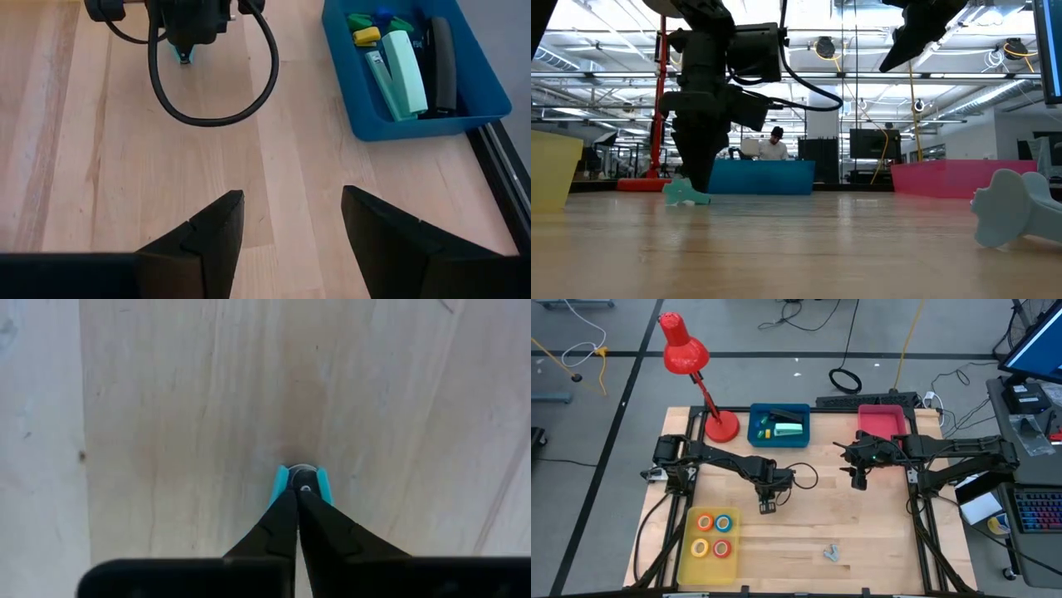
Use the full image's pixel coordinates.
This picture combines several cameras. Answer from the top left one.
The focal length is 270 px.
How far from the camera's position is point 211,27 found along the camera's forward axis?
0.252m

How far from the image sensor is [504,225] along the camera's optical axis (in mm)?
337

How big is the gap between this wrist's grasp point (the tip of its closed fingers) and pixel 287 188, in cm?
21.5

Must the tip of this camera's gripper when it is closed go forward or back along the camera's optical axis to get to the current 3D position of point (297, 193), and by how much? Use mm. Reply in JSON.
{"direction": "forward", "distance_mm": 212}

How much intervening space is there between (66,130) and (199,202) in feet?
0.594

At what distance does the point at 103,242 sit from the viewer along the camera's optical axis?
0.276m

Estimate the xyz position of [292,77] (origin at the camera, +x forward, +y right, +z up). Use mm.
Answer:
(386, 39, 104)

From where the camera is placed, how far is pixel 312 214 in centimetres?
31.4

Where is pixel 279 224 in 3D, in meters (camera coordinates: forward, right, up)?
(0.305, 0.016, -0.084)

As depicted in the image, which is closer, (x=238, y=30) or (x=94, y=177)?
(x=94, y=177)

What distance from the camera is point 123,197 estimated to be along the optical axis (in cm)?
29.5

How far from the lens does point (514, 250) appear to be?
0.326m

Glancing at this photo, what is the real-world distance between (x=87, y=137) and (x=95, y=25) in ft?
0.584

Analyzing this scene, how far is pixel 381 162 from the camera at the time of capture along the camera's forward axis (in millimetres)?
351

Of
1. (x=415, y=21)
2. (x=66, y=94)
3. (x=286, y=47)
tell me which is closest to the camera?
(x=66, y=94)

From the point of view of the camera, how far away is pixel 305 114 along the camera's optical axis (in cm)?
36.5

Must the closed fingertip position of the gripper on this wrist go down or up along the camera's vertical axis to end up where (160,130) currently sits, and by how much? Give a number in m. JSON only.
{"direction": "up", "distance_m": 0.044}

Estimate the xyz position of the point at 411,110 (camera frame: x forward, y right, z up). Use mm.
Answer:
(342, 185, 52)

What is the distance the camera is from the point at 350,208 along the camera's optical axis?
0.097 m

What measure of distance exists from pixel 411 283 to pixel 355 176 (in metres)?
0.286

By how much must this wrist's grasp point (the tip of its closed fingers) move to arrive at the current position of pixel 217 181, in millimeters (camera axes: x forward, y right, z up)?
(206, -67, -18)

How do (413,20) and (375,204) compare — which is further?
(413,20)

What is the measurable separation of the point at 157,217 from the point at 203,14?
21.2cm

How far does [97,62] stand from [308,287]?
38.5 cm

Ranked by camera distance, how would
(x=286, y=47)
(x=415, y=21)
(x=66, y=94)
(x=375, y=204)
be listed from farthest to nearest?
(x=415, y=21) → (x=286, y=47) → (x=66, y=94) → (x=375, y=204)

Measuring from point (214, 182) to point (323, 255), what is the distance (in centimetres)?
14.8

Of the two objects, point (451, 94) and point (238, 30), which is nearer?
point (451, 94)
